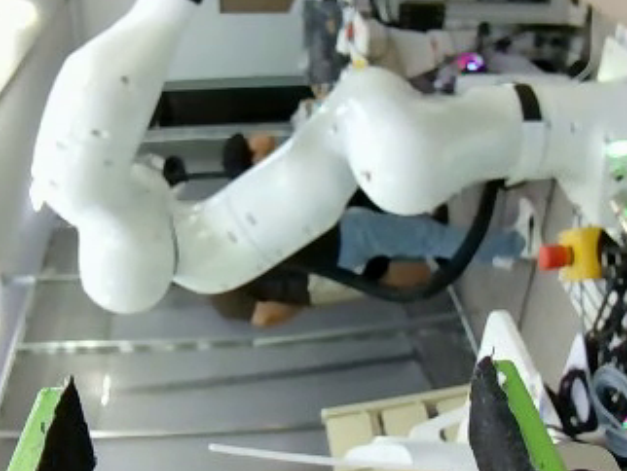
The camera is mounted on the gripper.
[INFO] pixel 90,368 distance to camera (centimeters): 414.3
[INFO] distance between pixel 575,156 and pixel 415,18 (centimeters): 157.4
[INFO] depth gap pixel 575,156 vs pixel 82,135 (centimeters): 18.0
